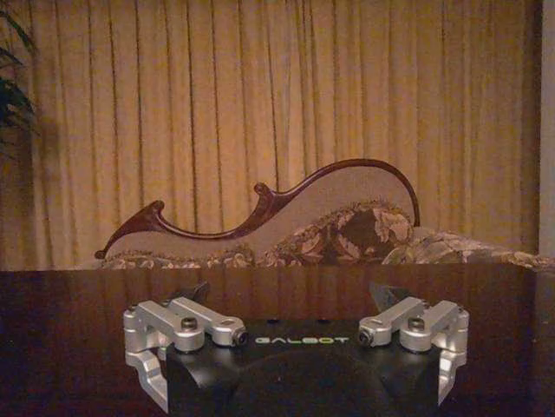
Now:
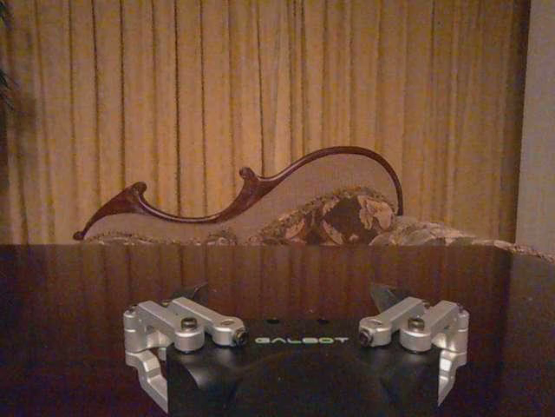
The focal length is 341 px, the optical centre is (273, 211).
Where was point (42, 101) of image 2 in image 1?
[64, 125]
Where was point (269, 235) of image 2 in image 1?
[285, 250]
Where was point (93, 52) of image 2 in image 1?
[111, 77]
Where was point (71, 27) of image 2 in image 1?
[91, 55]
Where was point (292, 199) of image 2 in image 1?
[307, 213]
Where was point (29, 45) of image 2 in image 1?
[52, 74]
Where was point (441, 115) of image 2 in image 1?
[456, 123]
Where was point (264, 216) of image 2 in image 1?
[280, 231]
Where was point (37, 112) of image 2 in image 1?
[60, 136]
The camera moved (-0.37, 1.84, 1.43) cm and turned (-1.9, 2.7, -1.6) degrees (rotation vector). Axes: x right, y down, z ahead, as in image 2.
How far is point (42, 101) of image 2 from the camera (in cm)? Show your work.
Match in image 1: (64, 125)
Lens distortion: small
With the camera's turn undone = (64, 125) rotated by (1.9, -2.7, 1.6) degrees = (42, 104)
Disparity in y = 104 - 101 = 3 px, too small to triangulate
Depth by eye: about 221.9 cm
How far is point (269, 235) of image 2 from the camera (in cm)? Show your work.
Match in image 1: (285, 250)
Lens distortion: small
With the camera's turn undone = (285, 250) rotated by (1.9, -2.7, 1.6) degrees = (268, 239)
Disparity in y = 239 - 235 = 4 px, too small to triangulate
Depth by eye: about 151.3 cm
